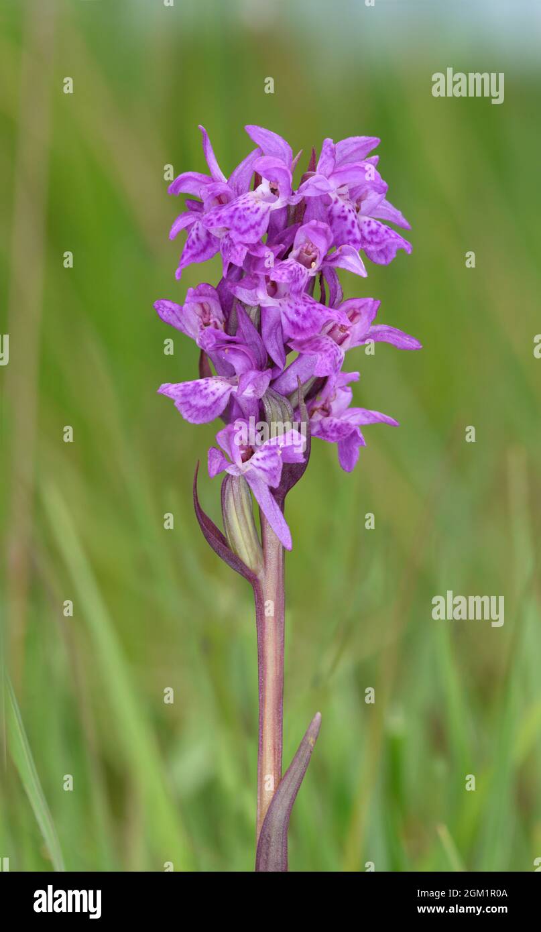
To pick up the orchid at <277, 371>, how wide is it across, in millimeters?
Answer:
42 mm.
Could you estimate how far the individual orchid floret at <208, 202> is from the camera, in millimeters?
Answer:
240 mm.
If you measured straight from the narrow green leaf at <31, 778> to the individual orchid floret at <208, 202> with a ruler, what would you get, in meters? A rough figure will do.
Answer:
0.10 m.
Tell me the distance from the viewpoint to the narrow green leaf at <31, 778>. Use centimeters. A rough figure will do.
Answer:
24 cm.
